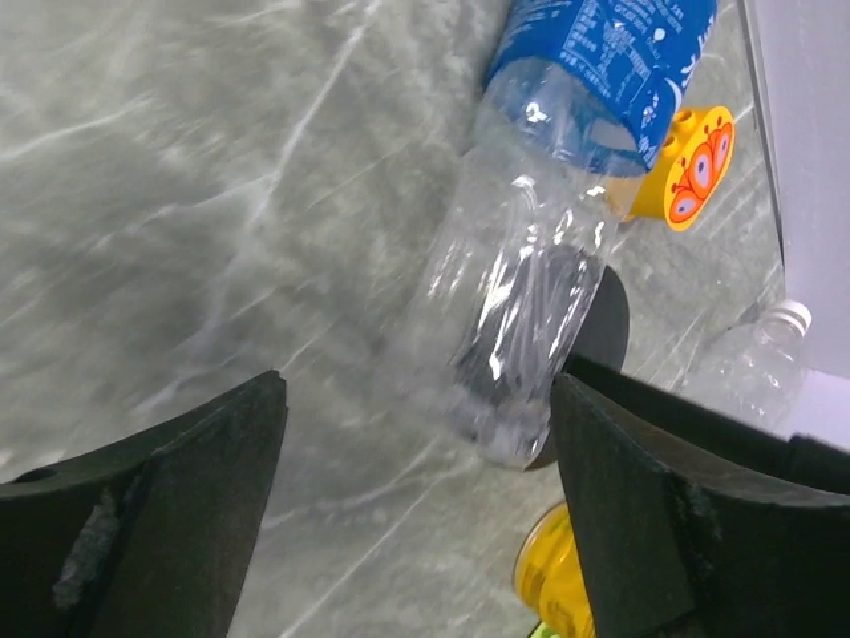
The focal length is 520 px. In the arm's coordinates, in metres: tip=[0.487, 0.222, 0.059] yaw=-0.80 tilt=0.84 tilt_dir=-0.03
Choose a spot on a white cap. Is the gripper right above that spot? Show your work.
White cap: pixel (789, 311)
Going straight down, the gripper lands at: (344, 339)
Offset right in the picture: about 0.352 m
Offset up in the picture: about -0.055 m, ignoring height (the point only appears above the landing spot because of the viewpoint)
Picture right, in the arm's axes = (cos(yaw), sin(yaw)) = (cos(-0.80), sin(-0.80)) = (0.697, -0.717)
Picture up, in the arm's axes = (-sin(yaw), cos(yaw)) = (0.717, 0.697)
Move = offset right * picture right + offset up * picture up = 0.352 * (0.697, -0.717) + (-0.055) * (0.717, 0.697) = (0.206, -0.291) m
Goal = tip + move = (0.487, 0.222) + (0.206, -0.291) = (0.693, -0.069) m
Length of the move = sqrt(0.206^2 + (-0.291)^2) = 0.357 m
Lined up (within 0.02 m)? 0.357 >= 0.02, so no
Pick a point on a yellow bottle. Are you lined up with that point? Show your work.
Yellow bottle: pixel (547, 572)
Going straight down, the gripper lands at: (344, 339)
Offset right in the picture: about 0.104 m
Offset up in the picture: about -0.154 m
Picture right, in the arm's axes = (cos(yaw), sin(yaw)) = (cos(-0.80), sin(-0.80)) = (0.697, -0.717)
Picture up, in the arm's axes = (-sin(yaw), cos(yaw)) = (0.717, 0.697)
Move = offset right * picture right + offset up * picture up = 0.104 * (0.697, -0.717) + (-0.154) * (0.717, 0.697) = (-0.038, -0.182) m
Goal = tip + move = (0.487, 0.222) + (-0.038, -0.182) = (0.449, 0.040) m
Length of the move = sqrt((-0.038)^2 + (-0.182)^2) = 0.186 m
Lined up (within 0.02 m)? 0.186 >= 0.02, so no
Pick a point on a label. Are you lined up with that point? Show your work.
Label: pixel (632, 49)
Going straight down, the gripper lands at: (344, 339)
Offset right in the picture: about 0.078 m
Offset up in the picture: about 0.092 m
Picture right, in the arm's axes = (cos(yaw), sin(yaw)) = (cos(-0.80), sin(-0.80)) = (0.697, -0.717)
Picture up, in the arm's axes = (-sin(yaw), cos(yaw)) = (0.717, 0.697)
Move = offset right * picture right + offset up * picture up = 0.078 * (0.697, -0.717) + 0.092 * (0.717, 0.697) = (0.120, 0.008) m
Goal = tip + move = (0.487, 0.222) + (0.120, 0.008) = (0.607, 0.230) m
Length of the move = sqrt(0.120^2 + 0.008^2) = 0.120 m
Lined up (within 0.02 m)? 0.120 >= 0.02, so no
